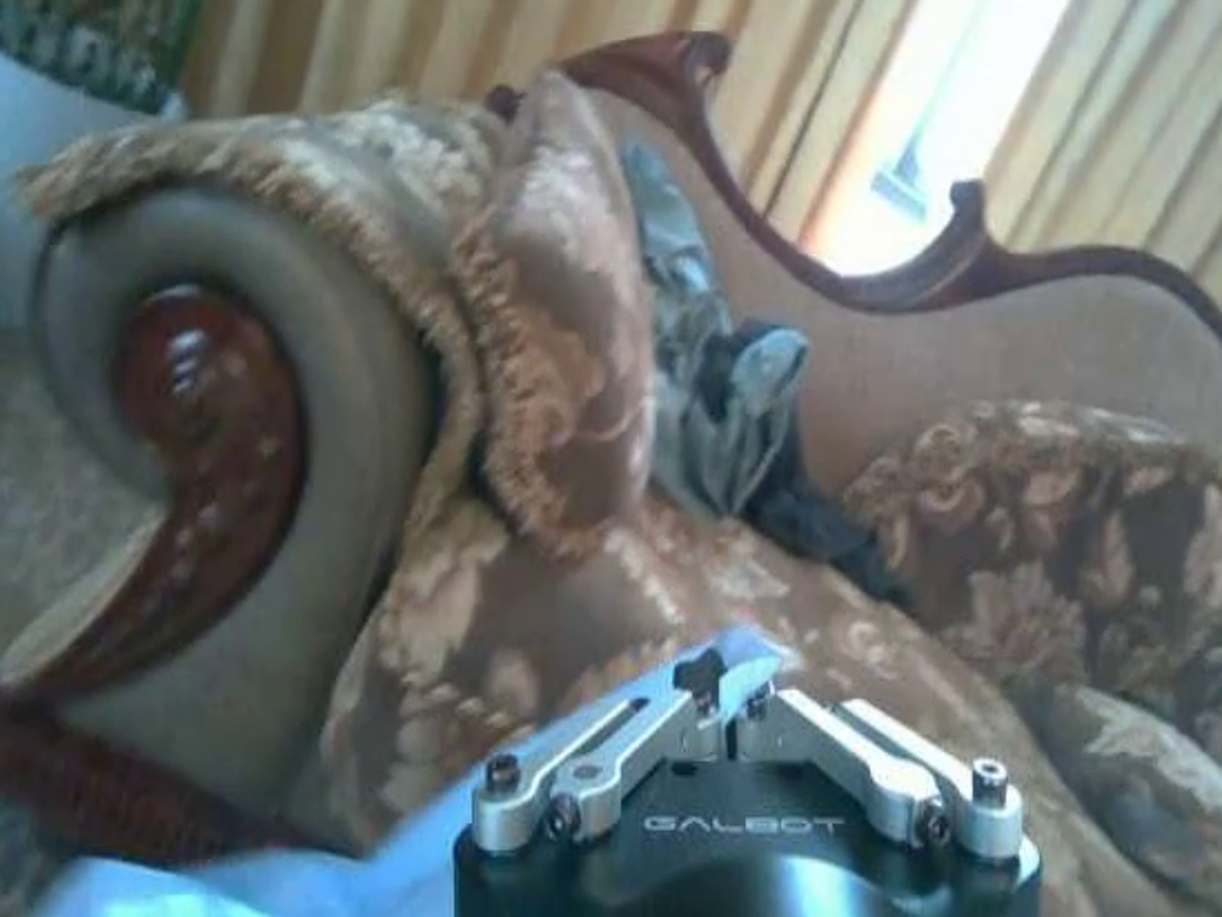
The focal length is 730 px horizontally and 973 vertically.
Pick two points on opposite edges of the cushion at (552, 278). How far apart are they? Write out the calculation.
Real size ≈ 57.4 cm
Edges: (527, 100), (591, 549)
Size in the image = √((591 - 527)² + (549 - 100)²) = 454 px
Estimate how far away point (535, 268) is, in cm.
69.3
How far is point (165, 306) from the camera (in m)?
0.558
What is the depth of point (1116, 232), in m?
2.121
